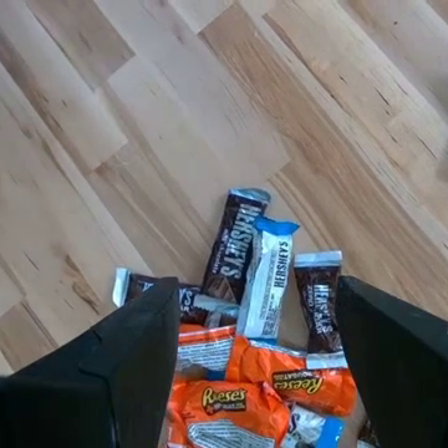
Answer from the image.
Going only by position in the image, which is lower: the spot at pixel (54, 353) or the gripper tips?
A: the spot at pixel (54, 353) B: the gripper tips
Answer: A
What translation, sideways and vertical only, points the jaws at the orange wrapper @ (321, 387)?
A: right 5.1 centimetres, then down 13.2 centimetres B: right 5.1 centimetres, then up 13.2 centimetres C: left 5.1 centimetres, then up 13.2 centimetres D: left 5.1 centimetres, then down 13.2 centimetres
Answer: A
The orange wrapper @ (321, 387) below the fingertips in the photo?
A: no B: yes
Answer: B
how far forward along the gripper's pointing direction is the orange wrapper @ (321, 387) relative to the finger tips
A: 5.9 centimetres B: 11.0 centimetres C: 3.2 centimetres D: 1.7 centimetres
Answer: B
